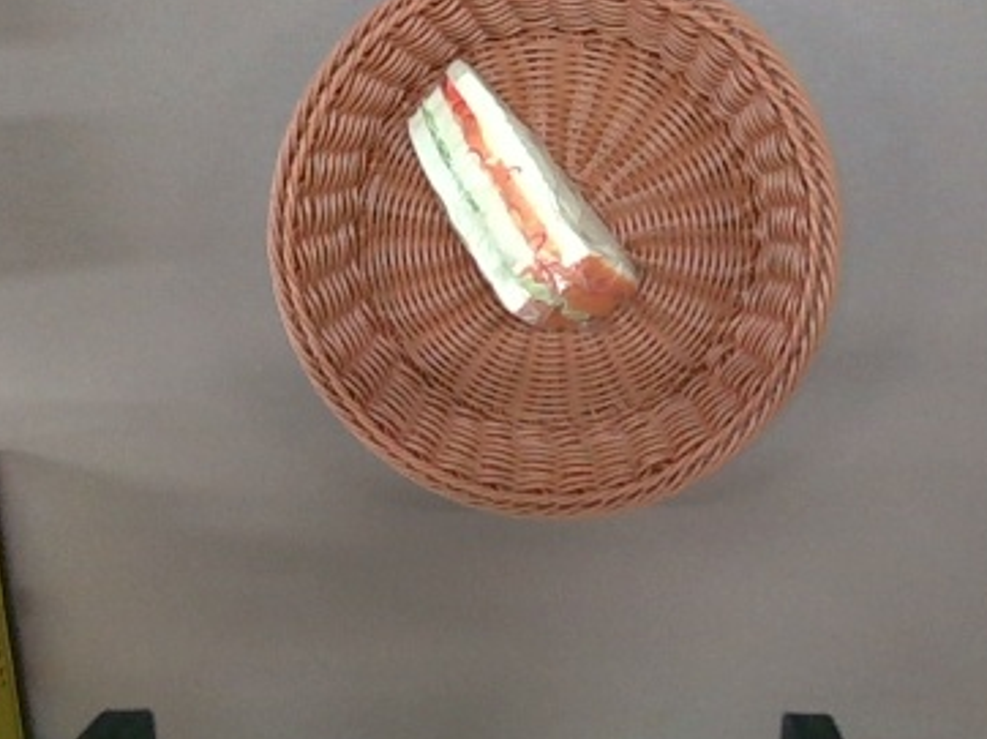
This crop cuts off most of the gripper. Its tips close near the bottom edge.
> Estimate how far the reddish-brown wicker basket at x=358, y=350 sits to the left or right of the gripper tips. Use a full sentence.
I need to move sideways to line up with the reddish-brown wicker basket at x=358, y=350, and the move is 9.4 centimetres to the left.
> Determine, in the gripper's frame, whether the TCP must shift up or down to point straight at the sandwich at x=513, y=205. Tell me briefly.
Move up.
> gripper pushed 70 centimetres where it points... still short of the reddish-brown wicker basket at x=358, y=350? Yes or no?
no
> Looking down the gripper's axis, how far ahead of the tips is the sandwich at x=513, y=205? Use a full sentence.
The along-axis distance from the fingertips to the sandwich at x=513, y=205 works out to 34.2 centimetres.
